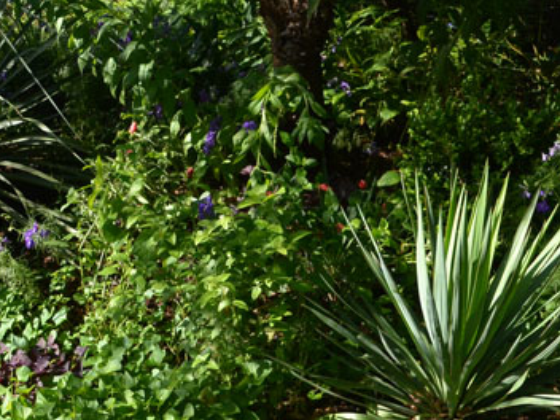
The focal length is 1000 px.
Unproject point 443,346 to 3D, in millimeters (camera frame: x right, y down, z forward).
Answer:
(481, 401, 2923)

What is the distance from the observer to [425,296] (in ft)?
9.90

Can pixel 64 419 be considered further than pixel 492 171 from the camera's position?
No

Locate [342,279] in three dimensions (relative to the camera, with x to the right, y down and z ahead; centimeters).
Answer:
(21, 24, 342)

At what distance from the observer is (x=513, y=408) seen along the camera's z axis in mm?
3126

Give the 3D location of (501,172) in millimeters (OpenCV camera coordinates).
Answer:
(921, -156, 4134)

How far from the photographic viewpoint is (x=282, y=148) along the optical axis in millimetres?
4141

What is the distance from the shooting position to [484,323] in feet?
9.66

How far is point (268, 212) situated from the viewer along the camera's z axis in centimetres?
318

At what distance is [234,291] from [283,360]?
13.1 inches

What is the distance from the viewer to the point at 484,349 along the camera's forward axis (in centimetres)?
291

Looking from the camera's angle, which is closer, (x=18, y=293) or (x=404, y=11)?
(x=18, y=293)

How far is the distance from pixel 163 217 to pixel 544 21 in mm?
2700

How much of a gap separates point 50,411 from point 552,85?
283 cm

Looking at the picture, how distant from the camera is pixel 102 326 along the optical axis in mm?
3631

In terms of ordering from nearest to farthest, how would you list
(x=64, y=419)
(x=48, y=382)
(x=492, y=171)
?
(x=64, y=419) → (x=48, y=382) → (x=492, y=171)

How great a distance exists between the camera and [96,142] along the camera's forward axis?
4.37 meters

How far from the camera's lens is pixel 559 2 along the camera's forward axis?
510 centimetres

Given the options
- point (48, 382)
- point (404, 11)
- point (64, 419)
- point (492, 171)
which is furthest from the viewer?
point (404, 11)

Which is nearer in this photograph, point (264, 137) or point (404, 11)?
point (264, 137)

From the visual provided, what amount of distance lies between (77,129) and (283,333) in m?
1.60

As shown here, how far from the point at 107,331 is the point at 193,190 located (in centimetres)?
59

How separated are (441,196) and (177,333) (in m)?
1.30
